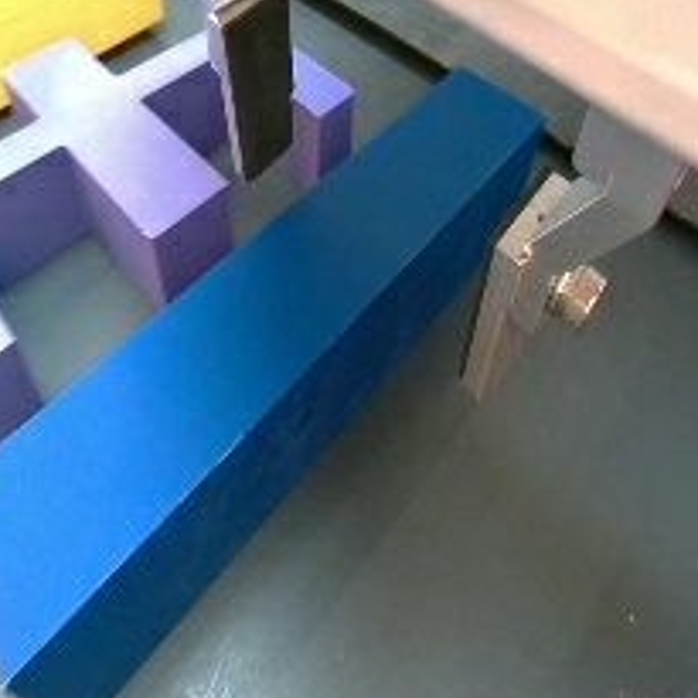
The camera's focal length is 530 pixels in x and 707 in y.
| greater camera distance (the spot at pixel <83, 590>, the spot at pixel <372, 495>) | The spot at pixel <372, 495>. |
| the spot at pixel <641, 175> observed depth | 0.09 meters. |
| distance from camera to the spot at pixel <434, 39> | 0.26 meters. |
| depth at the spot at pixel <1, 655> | 0.09 meters. |
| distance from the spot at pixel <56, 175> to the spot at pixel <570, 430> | 0.19 meters. |
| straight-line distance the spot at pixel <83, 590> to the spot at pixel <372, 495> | 0.08 meters. |
